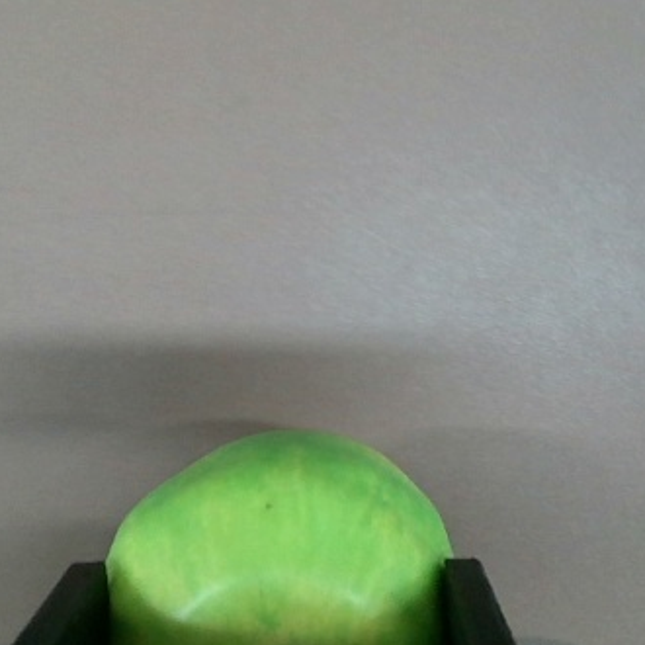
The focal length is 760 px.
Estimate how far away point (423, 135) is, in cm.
23.7
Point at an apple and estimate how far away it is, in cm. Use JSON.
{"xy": [274, 575], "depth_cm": 13.9}
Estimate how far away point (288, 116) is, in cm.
24.0
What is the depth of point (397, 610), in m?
0.141
